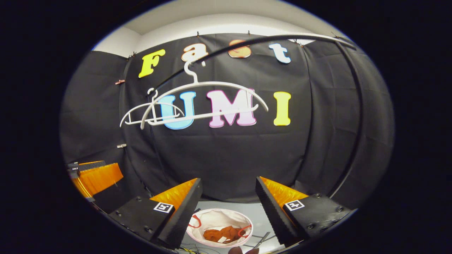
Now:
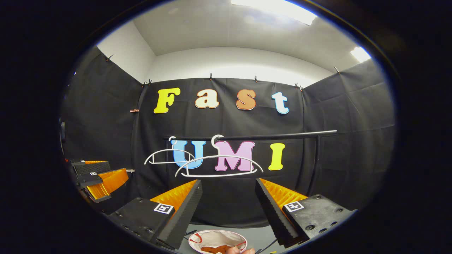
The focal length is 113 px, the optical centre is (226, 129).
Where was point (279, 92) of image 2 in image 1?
[277, 44]
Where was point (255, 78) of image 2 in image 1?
[248, 32]
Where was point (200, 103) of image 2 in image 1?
[187, 57]
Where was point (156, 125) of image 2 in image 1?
[142, 89]
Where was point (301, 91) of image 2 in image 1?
[302, 47]
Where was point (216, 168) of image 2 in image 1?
[211, 124]
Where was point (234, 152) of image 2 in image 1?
[231, 102]
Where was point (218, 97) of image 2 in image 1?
[207, 49]
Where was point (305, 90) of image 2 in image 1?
[306, 46]
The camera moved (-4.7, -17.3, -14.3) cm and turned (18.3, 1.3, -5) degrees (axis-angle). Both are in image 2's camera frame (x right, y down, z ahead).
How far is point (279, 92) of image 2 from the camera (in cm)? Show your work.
In image 1: (277, 44)
Lens distortion: too large to triangulate
Depth ≈ 115.0 cm
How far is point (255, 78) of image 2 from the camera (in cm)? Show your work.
In image 1: (248, 32)
Lens distortion: too large to triangulate
Depth ≈ 119.8 cm
